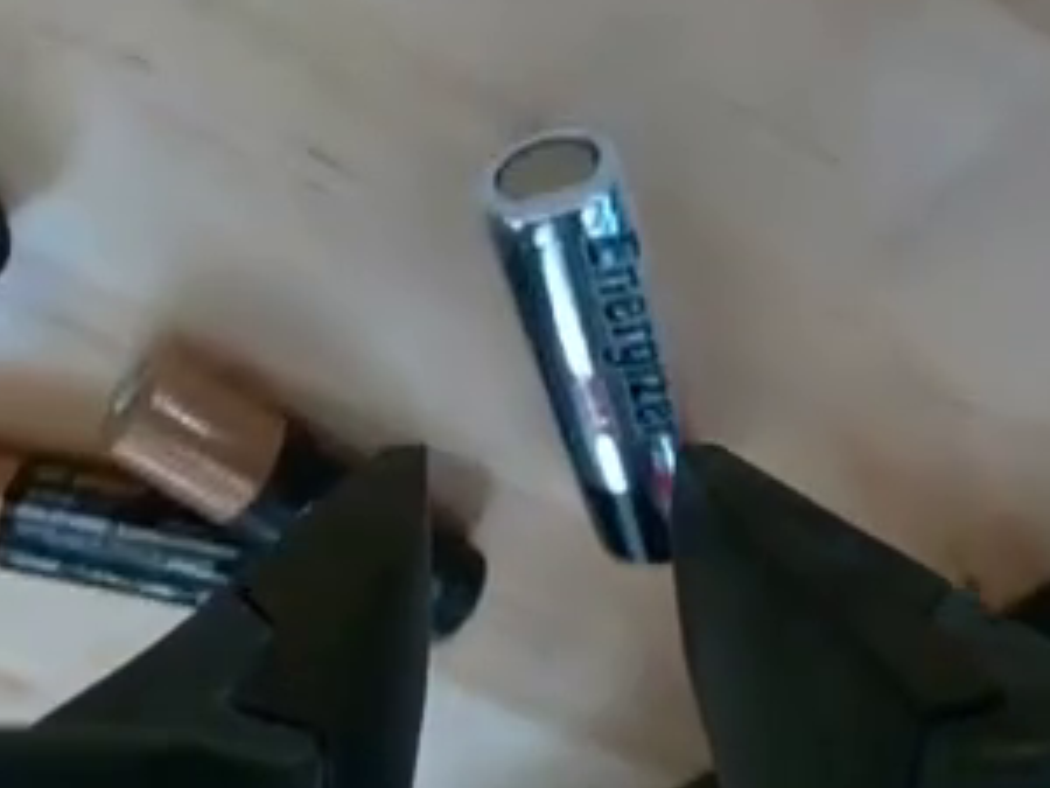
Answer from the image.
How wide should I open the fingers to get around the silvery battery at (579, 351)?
1.2 cm

